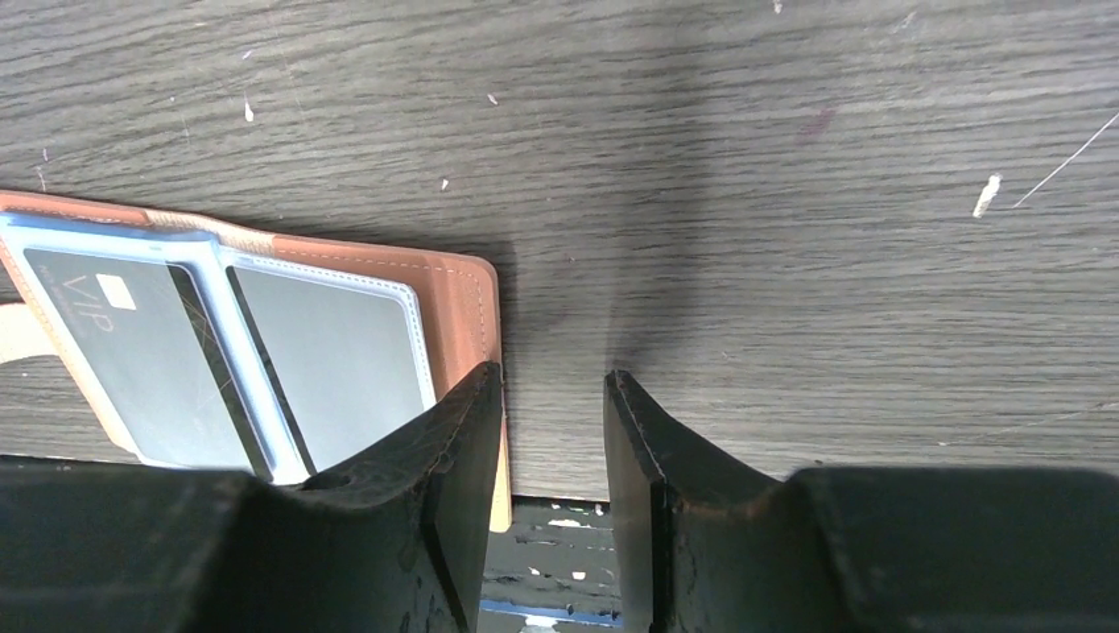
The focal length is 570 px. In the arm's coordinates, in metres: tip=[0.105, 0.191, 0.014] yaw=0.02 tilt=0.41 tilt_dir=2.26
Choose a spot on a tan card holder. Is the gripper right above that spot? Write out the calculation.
Tan card holder: pixel (453, 280)
Spot straight below the gripper: (557, 367)
Gap right in the image ≈ -0.025 m
Gap up in the image ≈ 0.026 m
Image right, in the arm's axes = (cos(yaw), sin(yaw)) = (cos(0.02), sin(0.02)) = (1.000, 0.020)
Image up, in the arm's axes = (-sin(yaw), cos(yaw)) = (-0.020, 1.000)
Move = gap right × image right + gap up × image up = -0.025 × (1.000, 0.020) + 0.026 × (-0.020, 1.000) = (-0.026, 0.025) m
Target = tip + move = (0.105, 0.191) + (-0.026, 0.025) = (0.079, 0.216) m
Distance to move = √((-0.026)² + 0.025²) = 0.036 m
Lined up (within 0.02 m)? 0.036 ≥ 0.02, so no
